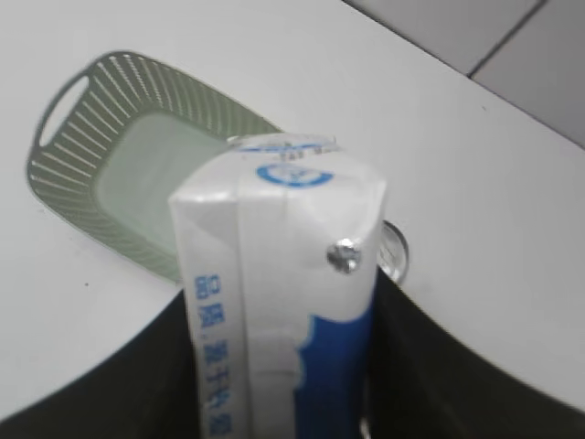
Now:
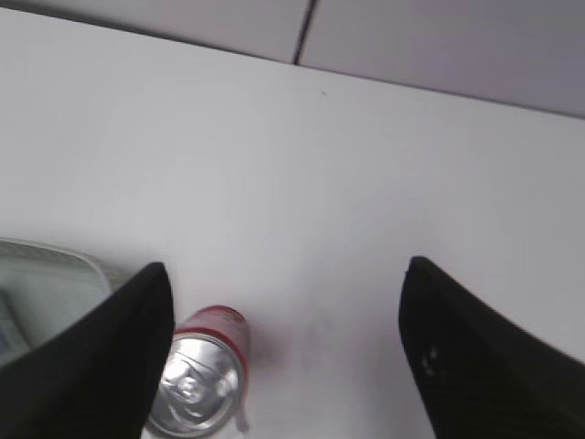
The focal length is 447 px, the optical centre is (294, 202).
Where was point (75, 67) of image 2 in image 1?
[322, 25]
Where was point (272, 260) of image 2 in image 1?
[410, 222]
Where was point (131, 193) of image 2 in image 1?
[326, 129]
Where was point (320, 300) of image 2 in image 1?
[435, 269]
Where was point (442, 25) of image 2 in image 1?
out of view
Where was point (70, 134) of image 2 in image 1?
[300, 71]
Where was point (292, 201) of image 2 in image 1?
[442, 186]
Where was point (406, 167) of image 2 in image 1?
[544, 198]
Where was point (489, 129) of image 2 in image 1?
out of view
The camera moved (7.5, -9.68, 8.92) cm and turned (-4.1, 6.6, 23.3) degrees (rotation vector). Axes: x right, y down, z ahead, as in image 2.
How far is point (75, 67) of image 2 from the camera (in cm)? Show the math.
Match in image 1: (322, 25)
Lens distortion: small
Corrected for the turn = (322, 25) rotated by (4.1, -6.6, -23.3) degrees = (190, 0)
Parallax in x = 190 - 75 = 115 px
Pixels from centre = 190 - 294 = -104 px
Depth = (focal length * move right - pixels from centre * move ahead) / parallax = (447 * 7.5 - (-104) * 8.92) / 115 = (3352.5 - (-927.68)) / 115 = 4280.18 / 115 = 37.2 cm
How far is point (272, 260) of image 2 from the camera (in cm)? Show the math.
Match in image 1: (410, 222)
Lens distortion: small
Corrected for the turn = (410, 222) rotated by (4.1, -6.6, -23.3) degrees = (350, 154)
Parallax in y = 154 - 260 = -106 px
Pixels from centre = 154 - 202 = -48 px
Depth = (focal length * move down - pixels from centre * move ahead) / parallax = (447 * (-9.68) - (-48) * 8.92) / (-106) = (-4326.96 - (-428.16)) / (-106) = -3898.8 / (-106) = 36.8 cm
